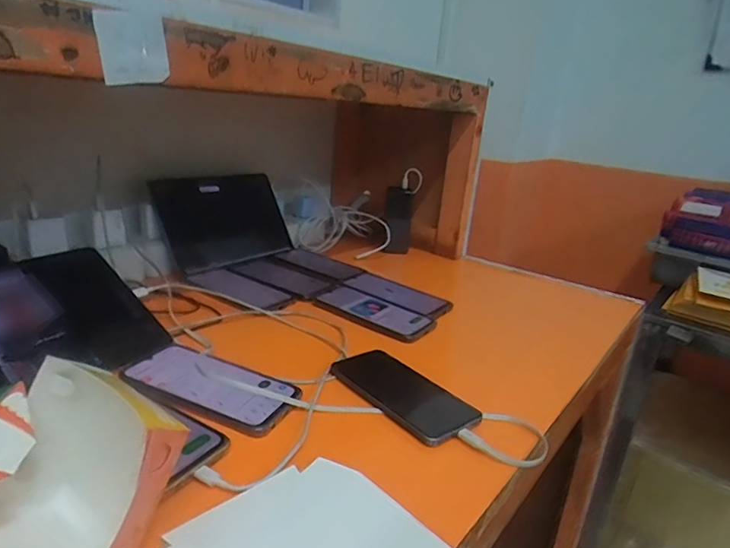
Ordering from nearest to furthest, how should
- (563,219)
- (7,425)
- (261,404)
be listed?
1. (7,425)
2. (261,404)
3. (563,219)

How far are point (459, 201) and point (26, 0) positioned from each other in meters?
0.78

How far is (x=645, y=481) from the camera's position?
1007 mm

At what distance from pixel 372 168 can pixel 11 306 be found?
0.75 metres

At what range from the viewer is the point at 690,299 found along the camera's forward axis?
0.80 meters

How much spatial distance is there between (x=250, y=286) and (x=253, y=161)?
49.5 centimetres

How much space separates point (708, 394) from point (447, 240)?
29.70 inches

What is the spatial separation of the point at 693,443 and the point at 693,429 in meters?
0.04

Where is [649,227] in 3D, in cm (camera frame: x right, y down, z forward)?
(74.6, -12.2, 131.6)

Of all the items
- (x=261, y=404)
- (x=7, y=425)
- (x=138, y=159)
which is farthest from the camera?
(x=138, y=159)

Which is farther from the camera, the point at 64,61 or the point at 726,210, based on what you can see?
the point at 726,210

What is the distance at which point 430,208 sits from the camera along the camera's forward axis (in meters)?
1.02

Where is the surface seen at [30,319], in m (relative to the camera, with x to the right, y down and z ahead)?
(-0.326, 0.044, 0.490)

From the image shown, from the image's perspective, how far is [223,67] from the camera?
0.50 m

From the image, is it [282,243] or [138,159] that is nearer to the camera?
[138,159]

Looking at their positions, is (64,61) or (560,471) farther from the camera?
(560,471)

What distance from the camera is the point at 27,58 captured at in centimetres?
37.1

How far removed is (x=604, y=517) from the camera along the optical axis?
1059 millimetres

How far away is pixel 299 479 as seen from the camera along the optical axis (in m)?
0.39

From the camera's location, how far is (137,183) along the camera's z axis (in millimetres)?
759

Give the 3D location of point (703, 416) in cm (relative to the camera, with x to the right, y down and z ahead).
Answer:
(81.7, 34.2, 120.8)

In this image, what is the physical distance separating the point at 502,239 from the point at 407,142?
0.67m

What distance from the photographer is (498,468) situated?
0.45 m
